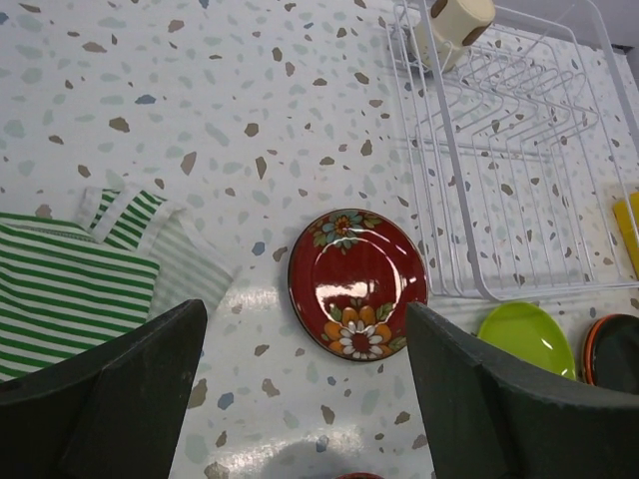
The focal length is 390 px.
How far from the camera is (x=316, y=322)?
14.94 inches

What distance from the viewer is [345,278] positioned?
1.351 feet

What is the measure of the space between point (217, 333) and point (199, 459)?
0.105m

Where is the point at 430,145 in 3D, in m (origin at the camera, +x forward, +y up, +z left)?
(0.517, 0.130, -0.140)

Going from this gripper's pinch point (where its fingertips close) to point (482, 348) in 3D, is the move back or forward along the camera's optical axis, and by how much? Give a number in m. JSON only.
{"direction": "back", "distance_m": 0.053}

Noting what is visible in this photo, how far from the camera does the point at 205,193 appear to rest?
1.282 ft

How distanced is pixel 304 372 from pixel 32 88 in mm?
370

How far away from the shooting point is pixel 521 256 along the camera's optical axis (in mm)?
518

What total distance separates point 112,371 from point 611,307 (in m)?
0.659

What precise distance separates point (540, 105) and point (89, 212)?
65.5 centimetres

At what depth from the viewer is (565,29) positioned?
0.679 m

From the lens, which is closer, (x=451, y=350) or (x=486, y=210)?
(x=451, y=350)

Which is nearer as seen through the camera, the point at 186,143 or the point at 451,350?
the point at 451,350

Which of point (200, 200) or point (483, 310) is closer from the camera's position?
point (200, 200)

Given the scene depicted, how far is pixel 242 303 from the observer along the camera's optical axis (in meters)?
0.374

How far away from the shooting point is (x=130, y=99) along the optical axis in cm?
38.9

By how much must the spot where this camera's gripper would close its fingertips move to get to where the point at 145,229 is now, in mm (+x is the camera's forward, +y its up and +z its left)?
(201, 37, 155)

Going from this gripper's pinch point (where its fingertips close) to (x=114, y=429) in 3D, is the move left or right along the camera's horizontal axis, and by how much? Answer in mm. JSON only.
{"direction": "left", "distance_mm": 37}

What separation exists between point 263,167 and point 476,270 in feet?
0.790

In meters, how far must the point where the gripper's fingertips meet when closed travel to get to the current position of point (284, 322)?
0.243

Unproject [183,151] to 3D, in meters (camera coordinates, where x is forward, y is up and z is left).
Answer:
(0.394, 0.093, 0.145)

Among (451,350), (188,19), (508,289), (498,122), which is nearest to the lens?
(451,350)

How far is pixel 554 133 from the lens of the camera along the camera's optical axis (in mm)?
613

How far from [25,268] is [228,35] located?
0.325 meters

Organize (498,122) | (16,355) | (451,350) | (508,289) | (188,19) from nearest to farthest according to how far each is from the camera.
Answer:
(451,350) → (16,355) → (188,19) → (508,289) → (498,122)

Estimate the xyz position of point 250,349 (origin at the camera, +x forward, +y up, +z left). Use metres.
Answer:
(0.365, -0.101, 0.071)

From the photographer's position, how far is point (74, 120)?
0.365 meters
